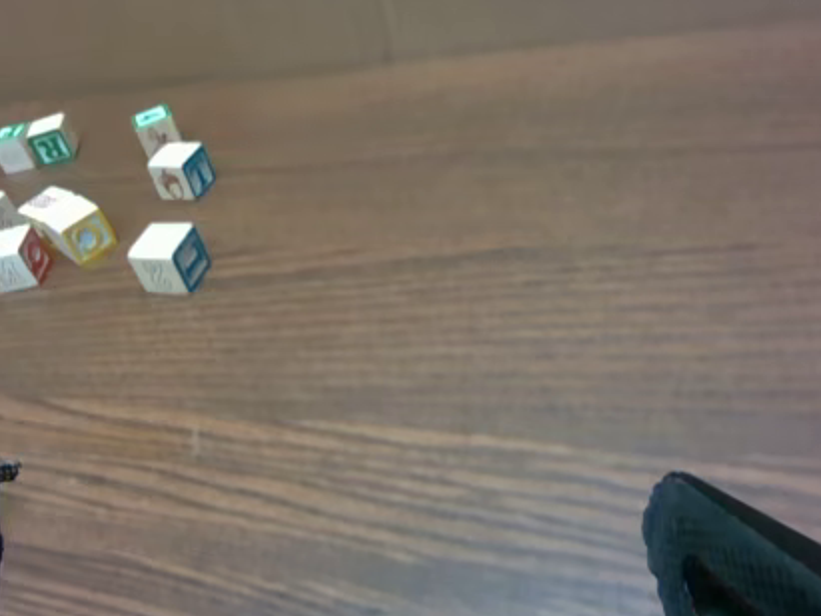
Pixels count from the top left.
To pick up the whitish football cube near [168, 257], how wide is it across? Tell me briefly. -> About 4.5 cm.
